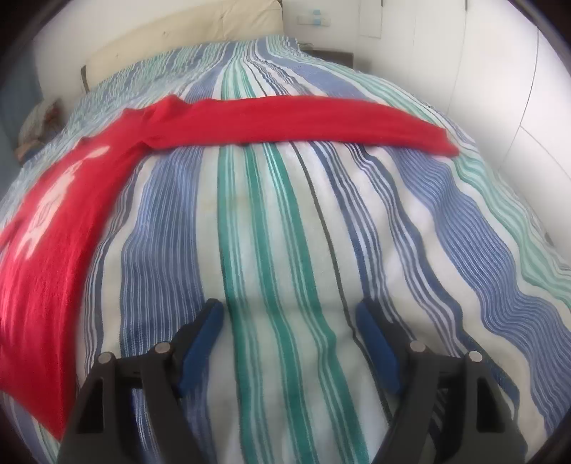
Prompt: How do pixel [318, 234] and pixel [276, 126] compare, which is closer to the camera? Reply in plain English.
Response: From the camera's viewpoint, the closer of pixel [318, 234] and pixel [276, 126] is pixel [318, 234].

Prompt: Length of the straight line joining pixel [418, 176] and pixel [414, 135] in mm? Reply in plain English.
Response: The real-world distance between pixel [418, 176] and pixel [414, 135] is approximately 70 millimeters.

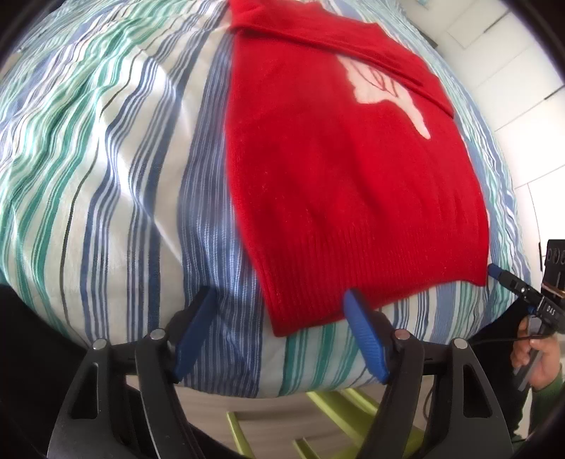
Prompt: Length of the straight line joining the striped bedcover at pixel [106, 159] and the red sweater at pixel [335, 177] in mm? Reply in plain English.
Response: The real-world distance between the striped bedcover at pixel [106, 159] and the red sweater at pixel [335, 177] is approximately 149 millimeters.

